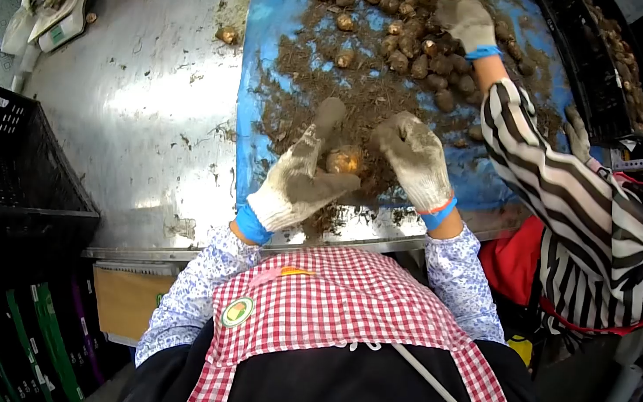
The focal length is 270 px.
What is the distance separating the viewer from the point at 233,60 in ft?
1.634

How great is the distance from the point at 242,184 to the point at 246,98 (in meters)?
0.174

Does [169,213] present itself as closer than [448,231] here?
No

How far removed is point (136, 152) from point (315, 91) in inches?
16.32

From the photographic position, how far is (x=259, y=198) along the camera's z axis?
11.81 inches

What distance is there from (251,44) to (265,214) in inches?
16.52

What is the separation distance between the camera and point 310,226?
19.22 inches

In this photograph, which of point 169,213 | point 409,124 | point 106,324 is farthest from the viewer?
point 106,324

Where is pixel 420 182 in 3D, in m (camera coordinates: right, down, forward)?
(0.110, -0.021, 0.287)

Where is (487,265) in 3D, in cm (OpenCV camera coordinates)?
(39.3, 14.8, 53.5)

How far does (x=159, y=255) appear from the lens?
0.463 metres

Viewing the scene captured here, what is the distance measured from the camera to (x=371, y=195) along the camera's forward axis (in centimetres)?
47.6

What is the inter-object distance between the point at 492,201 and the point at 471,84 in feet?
0.829

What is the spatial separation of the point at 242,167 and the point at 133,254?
12.11 inches

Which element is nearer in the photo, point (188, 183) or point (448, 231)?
point (448, 231)

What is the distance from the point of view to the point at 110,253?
1.508ft

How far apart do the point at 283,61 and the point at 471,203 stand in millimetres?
482

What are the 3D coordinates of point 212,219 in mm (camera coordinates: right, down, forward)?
(-208, 35, 487)

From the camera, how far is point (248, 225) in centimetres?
30.3

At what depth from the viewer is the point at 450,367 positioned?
174mm

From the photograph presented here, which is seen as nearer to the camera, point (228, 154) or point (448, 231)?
point (448, 231)

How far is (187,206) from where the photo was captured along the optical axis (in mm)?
490

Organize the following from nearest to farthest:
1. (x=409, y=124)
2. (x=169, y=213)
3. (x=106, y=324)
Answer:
(x=409, y=124) < (x=169, y=213) < (x=106, y=324)
